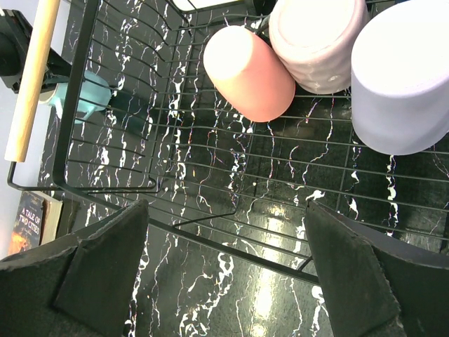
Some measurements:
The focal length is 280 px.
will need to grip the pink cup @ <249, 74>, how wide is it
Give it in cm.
6.4 centimetres.
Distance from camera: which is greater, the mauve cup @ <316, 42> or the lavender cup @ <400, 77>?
The mauve cup.
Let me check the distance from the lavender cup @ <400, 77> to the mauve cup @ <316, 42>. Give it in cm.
9.5 centimetres.
